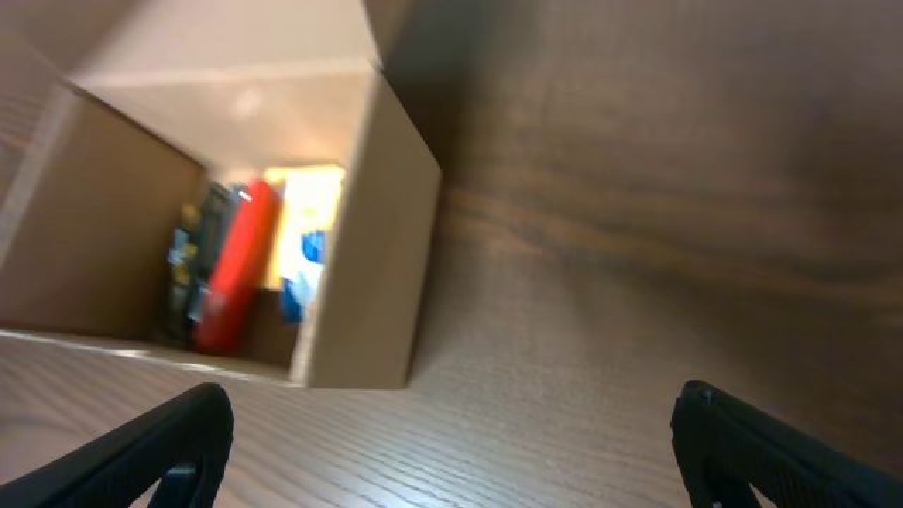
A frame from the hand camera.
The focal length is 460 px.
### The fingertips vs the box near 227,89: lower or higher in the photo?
lower

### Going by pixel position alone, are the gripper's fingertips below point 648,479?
no

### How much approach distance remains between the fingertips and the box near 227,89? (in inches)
6.6 inches

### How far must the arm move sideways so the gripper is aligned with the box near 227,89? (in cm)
11.0 centimetres left

